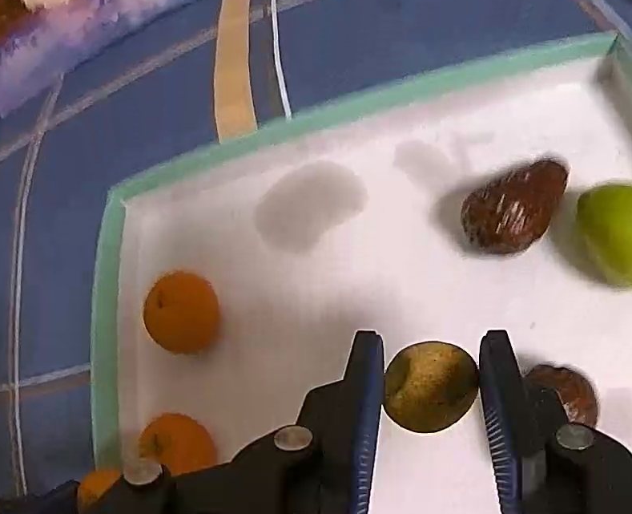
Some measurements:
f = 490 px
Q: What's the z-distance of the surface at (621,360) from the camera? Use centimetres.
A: 16.3 centimetres.
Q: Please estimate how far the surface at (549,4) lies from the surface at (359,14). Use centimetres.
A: 12.2 centimetres.
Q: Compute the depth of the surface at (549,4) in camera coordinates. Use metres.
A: 0.242 metres.
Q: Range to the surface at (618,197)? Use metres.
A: 0.157 metres.
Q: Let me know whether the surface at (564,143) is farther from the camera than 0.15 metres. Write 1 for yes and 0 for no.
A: 1
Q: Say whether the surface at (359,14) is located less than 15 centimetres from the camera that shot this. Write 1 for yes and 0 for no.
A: 0
